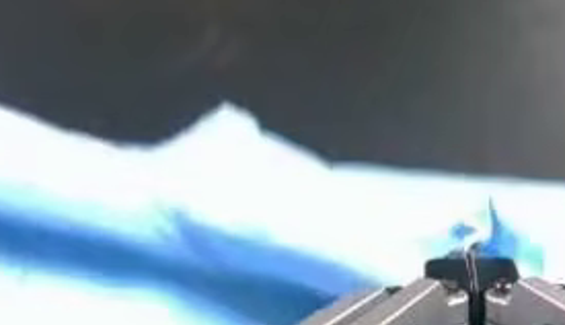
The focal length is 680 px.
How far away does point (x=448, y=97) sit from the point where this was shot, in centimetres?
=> 36.3
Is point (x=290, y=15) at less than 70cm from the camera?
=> yes
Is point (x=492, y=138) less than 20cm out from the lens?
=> no
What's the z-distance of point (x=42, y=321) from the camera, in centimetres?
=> 28.2
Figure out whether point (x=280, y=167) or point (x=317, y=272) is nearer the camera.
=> point (x=317, y=272)
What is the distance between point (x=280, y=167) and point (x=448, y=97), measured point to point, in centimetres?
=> 10.5
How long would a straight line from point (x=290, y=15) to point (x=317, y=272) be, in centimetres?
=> 20.3
